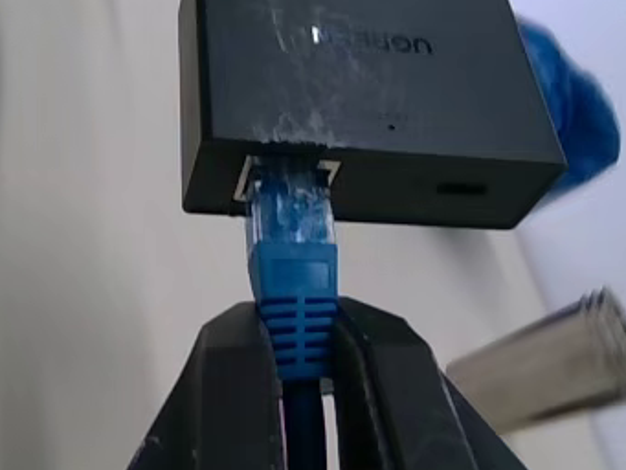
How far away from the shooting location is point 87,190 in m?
0.217

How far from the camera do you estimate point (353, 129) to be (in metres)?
0.101

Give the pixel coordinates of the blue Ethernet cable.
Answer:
[292, 250]

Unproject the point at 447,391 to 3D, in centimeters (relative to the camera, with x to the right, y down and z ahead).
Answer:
(1.3, 1.6, 7.4)

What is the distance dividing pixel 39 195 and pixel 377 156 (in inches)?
5.09

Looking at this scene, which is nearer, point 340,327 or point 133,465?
point 133,465

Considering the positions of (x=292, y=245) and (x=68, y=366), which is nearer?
(x=292, y=245)

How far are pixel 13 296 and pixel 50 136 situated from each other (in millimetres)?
61

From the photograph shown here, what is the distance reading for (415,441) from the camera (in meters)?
0.067

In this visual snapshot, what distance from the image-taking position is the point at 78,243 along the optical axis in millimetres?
203

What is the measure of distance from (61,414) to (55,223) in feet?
0.185

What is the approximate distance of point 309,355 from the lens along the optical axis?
89mm

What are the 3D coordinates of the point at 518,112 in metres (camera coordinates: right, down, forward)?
(0.030, -0.018, 0.112)

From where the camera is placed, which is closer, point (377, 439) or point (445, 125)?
point (377, 439)

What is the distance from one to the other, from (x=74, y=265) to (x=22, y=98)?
56 mm

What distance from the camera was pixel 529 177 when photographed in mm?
110

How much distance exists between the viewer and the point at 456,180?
10.9 cm

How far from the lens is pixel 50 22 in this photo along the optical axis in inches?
9.53
